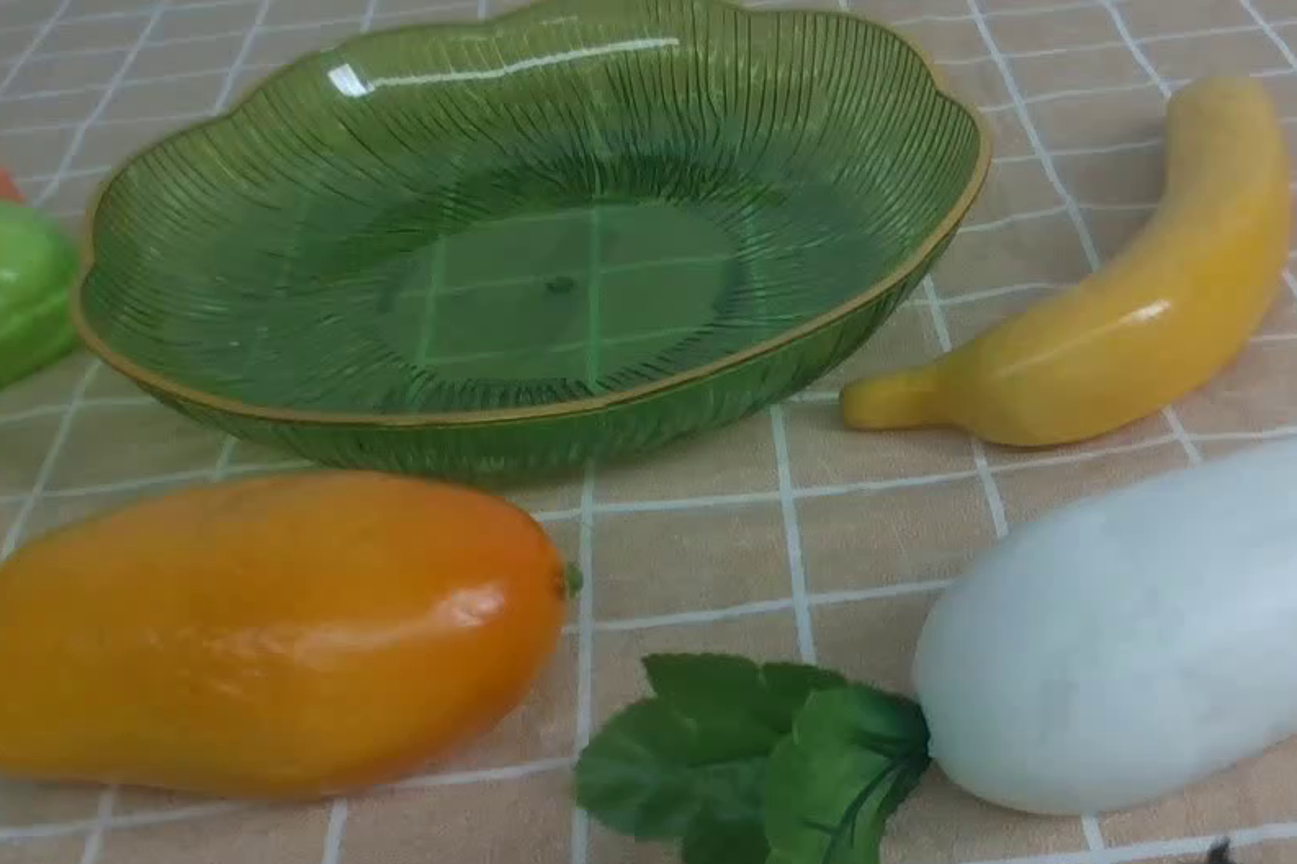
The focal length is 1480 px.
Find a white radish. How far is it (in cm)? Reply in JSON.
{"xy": [1212, 606], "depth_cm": 25.1}
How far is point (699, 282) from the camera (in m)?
0.437
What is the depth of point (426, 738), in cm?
27.6
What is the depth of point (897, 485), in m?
0.357
